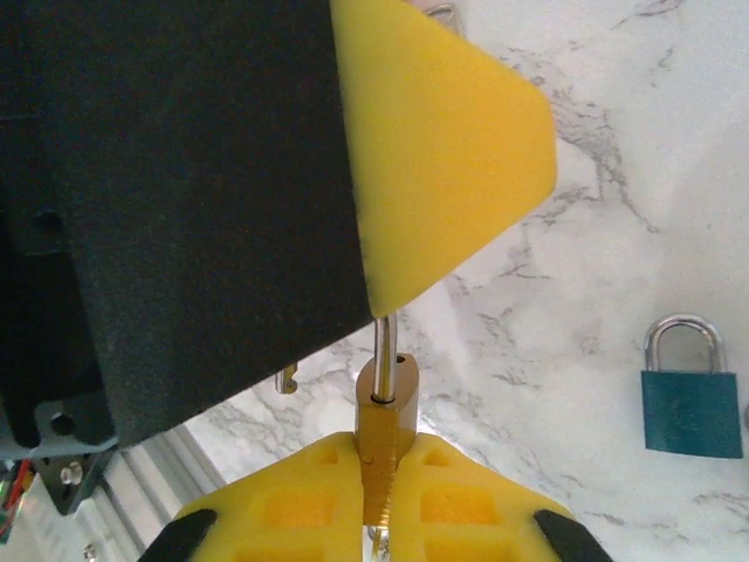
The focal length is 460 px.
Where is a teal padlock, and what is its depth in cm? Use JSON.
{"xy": [691, 409], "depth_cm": 13.5}
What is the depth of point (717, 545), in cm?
13.9
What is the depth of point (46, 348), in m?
0.06
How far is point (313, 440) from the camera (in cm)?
21.5
